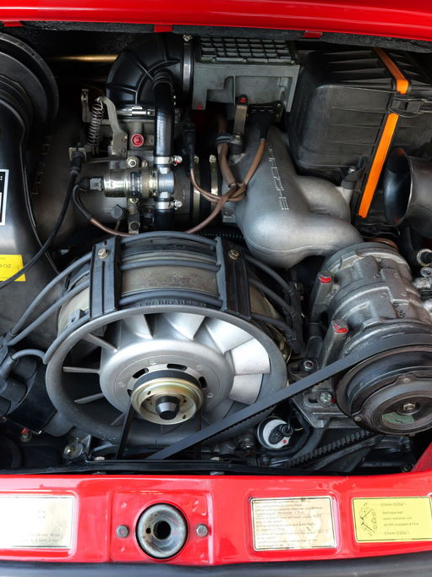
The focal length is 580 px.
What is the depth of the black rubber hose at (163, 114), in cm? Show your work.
Opposite edges: (163, 71), (164, 167)
Actual span ≈ 12.5 cm
Span in the image = √((164 − 163)² + (167 − 71)²) = 96 px
Depth = focal length × actual span ÷ span in the image = 580 × 12.5 ÷ 96 = 75.5 cm
